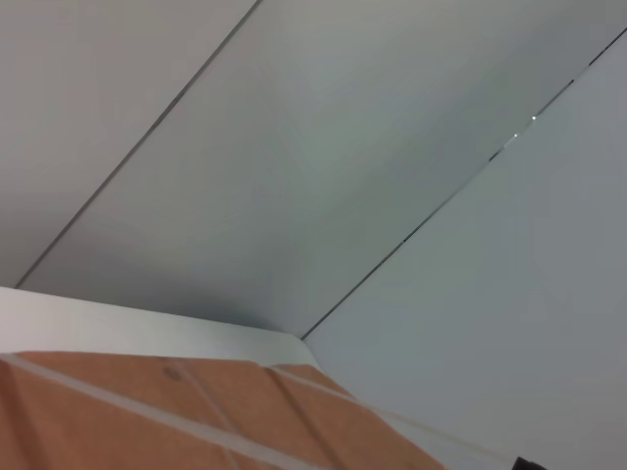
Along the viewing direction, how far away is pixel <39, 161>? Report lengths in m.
0.581
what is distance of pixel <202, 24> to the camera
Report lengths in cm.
56.3
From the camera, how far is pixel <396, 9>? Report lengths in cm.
62.0
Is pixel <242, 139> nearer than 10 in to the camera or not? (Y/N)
N
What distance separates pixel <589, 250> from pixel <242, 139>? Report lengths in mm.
397
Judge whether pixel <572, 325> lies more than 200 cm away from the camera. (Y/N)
N
